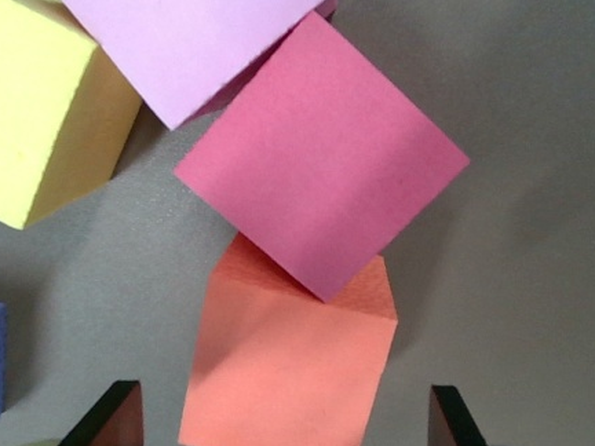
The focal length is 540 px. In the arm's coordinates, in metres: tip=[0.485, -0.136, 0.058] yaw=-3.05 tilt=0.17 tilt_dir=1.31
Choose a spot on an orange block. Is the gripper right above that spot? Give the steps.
Orange block: pixel (289, 364)
Where the gripper would land: (288, 403)
Error right in the picture ≈ 0.001 m
Error up in the picture ≈ 0.015 m
Picture right, in the arm's axes = (cos(yaw), sin(yaw)) = (cos(-3.05), sin(-3.05)) = (-0.996, -0.091)
Picture up, in the arm's axes = (-sin(yaw), cos(yaw)) = (0.091, -0.996)
Move = error right * picture right + error up * picture up = 0.001 * (-0.996, -0.091) + 0.015 * (0.091, -0.996) = (0.000, -0.015) m
Target = tip + move = (0.485, -0.136) + (0.000, -0.015) = (0.485, -0.151) m
Distance to move = sqrt(0.000^2 + (-0.015)^2) = 0.015 m
Lined up (within 0.02 m)? 0.015 < 0.02, so yes
